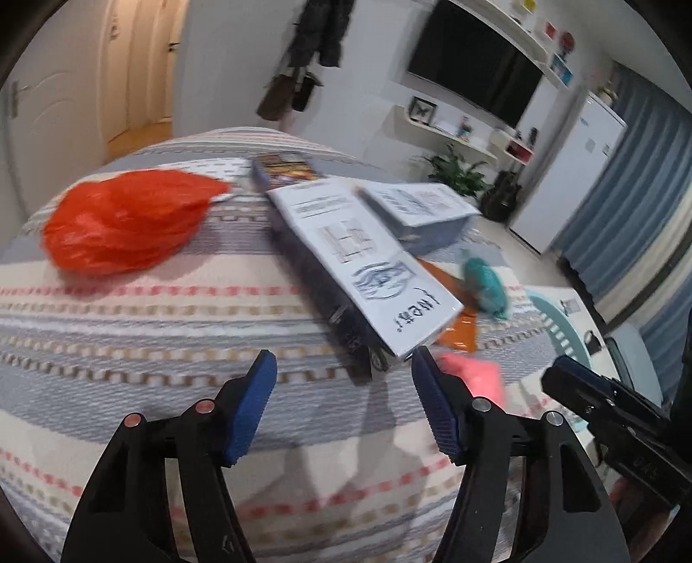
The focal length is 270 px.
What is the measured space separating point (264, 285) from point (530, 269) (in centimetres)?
240.3

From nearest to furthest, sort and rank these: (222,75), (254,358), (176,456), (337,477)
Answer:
(176,456) → (337,477) → (254,358) → (222,75)

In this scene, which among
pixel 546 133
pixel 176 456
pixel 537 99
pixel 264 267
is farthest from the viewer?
pixel 546 133

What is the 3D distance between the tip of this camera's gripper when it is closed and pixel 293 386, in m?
0.034

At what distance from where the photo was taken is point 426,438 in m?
0.133

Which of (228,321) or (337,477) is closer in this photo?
(337,477)

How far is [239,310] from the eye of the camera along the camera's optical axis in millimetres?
150

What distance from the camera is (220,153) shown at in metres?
0.251

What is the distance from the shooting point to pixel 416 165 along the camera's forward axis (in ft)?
5.981

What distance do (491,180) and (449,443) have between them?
256.7cm

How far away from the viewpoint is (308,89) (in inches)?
41.41

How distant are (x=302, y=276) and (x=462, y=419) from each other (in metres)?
0.136

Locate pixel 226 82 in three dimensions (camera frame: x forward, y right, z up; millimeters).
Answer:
(1071, -690, 1172)

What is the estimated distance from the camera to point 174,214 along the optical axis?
0.110 metres

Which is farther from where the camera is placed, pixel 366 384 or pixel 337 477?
pixel 366 384

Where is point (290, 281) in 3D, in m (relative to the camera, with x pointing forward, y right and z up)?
(0.175, -0.038, 0.004)

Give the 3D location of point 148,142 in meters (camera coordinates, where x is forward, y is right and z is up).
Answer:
(1.650, -1.816, 1.319)

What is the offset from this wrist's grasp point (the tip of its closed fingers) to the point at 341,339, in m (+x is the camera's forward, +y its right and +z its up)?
(0.030, -0.003, 0.003)

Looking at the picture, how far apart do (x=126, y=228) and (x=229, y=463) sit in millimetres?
123

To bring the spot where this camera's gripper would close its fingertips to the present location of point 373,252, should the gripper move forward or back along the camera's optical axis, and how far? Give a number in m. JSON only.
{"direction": "forward", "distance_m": 0.021}

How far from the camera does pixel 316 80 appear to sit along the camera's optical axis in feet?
3.432

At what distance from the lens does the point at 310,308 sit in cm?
16.7

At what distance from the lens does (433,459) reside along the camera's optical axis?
0.125 m

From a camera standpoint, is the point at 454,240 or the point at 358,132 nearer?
the point at 454,240

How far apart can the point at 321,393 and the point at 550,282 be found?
2.576 metres

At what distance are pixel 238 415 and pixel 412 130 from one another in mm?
1955

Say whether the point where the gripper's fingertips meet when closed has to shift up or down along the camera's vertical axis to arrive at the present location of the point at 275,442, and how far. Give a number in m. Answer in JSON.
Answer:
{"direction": "down", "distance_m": 0.042}
